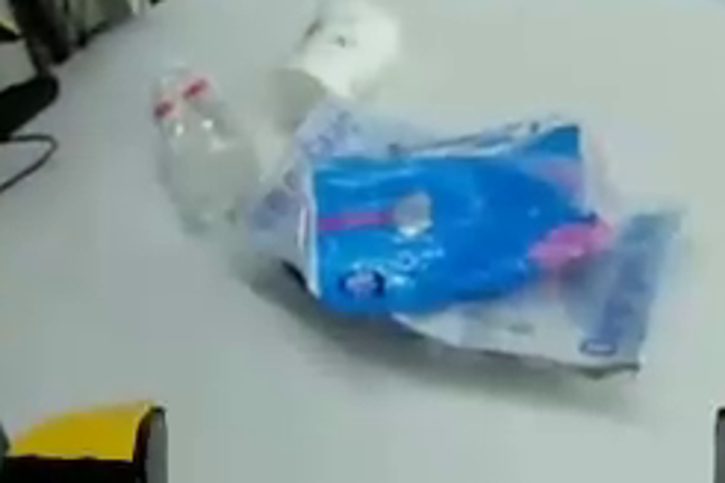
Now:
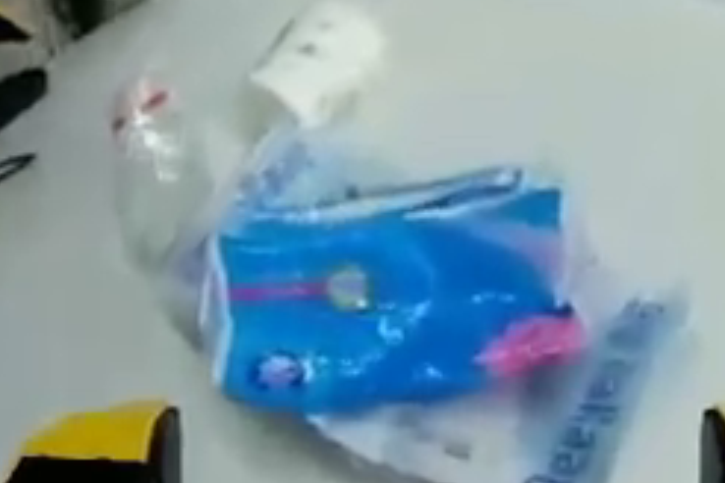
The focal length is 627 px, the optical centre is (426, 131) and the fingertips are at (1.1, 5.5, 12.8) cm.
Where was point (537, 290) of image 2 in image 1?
[566, 206]
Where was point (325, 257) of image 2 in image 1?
[398, 187]
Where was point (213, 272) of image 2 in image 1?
[305, 202]
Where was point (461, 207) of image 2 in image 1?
[498, 147]
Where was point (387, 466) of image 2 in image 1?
[464, 347]
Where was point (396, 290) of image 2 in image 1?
[453, 212]
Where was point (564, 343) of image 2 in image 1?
[593, 243]
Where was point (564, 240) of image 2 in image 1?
[584, 166]
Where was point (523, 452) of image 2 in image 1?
[575, 324]
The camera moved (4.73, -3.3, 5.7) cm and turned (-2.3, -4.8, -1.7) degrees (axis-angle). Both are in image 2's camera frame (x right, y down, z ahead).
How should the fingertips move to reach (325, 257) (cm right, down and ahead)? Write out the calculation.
Same point in image 1: (398, 187)
Lens distortion: small
With the camera's turn undone = (398, 187) rotated by (2.3, 4.8, 1.7) degrees = (449, 162)
Shift in x = 449 − 325 = 124 px
Pixels from centre = 449 − 426 = 23 px
Depth = (focal length × move right − pixels from centre × move ahead) / shift = (627 × 4.73 − 23 × 5.7) / 124 = (2965.71 − 131.1) / 124 = 2834.61 / 124 = 22.9 cm
Right of the camera = (x − centre x) × depth / focal length = (325 − 426) × 22.9 / 627 = -3.7 cm
Down from the camera = (y − centre y) × depth / focal length = (257 − 131) × 22.9 / 627 = 4.6 cm
From the fingertips = (right, down, depth) − fingertips = (-3.7, 4.6, 22.9) − (1.1, 5.5, 12.8) = (-4.8, -0.9, 10.1) cm
If I closed now, would that point be between the fingertips? no
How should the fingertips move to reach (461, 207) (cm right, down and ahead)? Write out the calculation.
Same point in image 1: (498, 147)
Lens distortion: small
With the camera's turn undone = (498, 147) rotated by (2.3, 4.8, 1.7) degrees = (552, 125)
Shift in x = 552 − 461 = 91 px
Pixels from centre = 552 − 426 = 126 px
Depth = (focal length × move right − pixels from centre × move ahead) / shift = (627 × 4.73 − 126 × 5.7) / 91 = (2965.71 − 718.2) / 91 = 2247.51 / 91 = 24.7 cm
Right of the camera = (x − centre x) × depth / focal length = (461 − 426) × 24.7 / 627 = 1.4 cm
Down from the camera = (y − centre y) × depth / focal length = (207 − 131) × 24.7 / 627 = 3.0 cm
From the fingertips = (right, down, depth) − fingertips = (1.4, 3.0, 24.7) − (1.1, 5.5, 12.8) = (0.3, -2.5, 11.9) cm
If I closed now, would that point be between the fingertips? no
